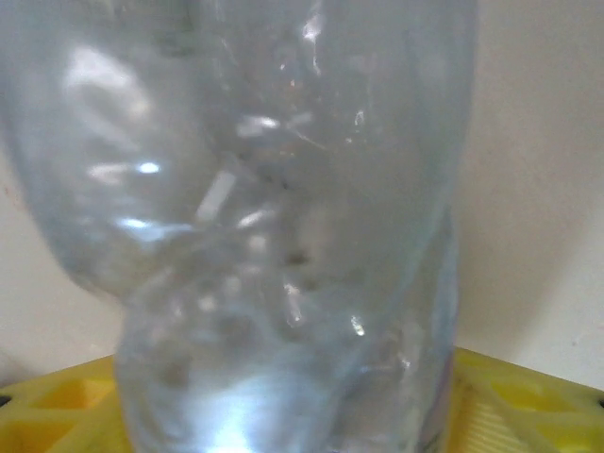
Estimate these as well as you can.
1. Is the point at (540, 329) or the point at (476, 41) the nearer one?
Going with the point at (476, 41).
2. Work out which of the point at (51, 261) and the point at (444, 79) is closer to the camera.
The point at (444, 79) is closest.
3. How far does the camera sit from the point at (588, 404)?
Roughly 2.5 in from the viewpoint.
4. How far does the point at (507, 405) lie from the point of view of this shot?
It's roughly 2.4 in from the lens.
5. distance from camera to the point at (595, 332)?
It's about 3.9 in away.
